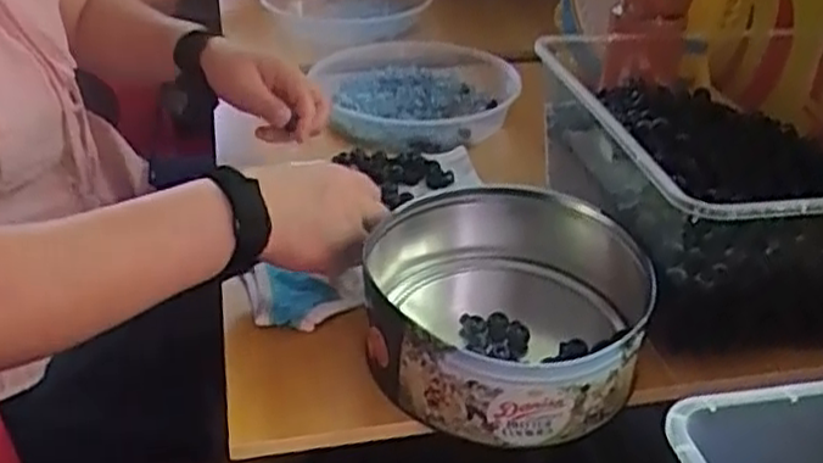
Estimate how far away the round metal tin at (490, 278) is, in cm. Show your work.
Edge pixels: (364, 297), (656, 297)
Real size ≈ 20.0 cm
Apparent size = 656 - 364 = 292 px
Focal length ≈ 850 px
Distance from the camera = focal length × real size / apparent size = 850 × 20.0 / 292 = 58.2 cm
